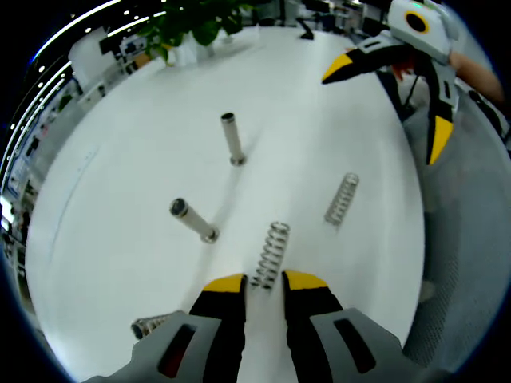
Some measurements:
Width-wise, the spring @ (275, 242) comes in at 0.016 m.
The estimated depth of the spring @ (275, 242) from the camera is 0.132 m.
